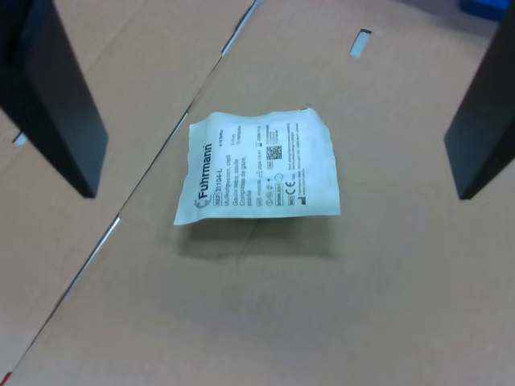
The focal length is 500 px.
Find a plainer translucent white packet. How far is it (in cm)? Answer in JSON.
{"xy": [267, 166], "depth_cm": 26.2}
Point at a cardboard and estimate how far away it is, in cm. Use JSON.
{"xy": [390, 293], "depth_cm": 26.0}
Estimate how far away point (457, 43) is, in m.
0.348
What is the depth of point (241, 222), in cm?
27.8
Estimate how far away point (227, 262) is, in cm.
26.6
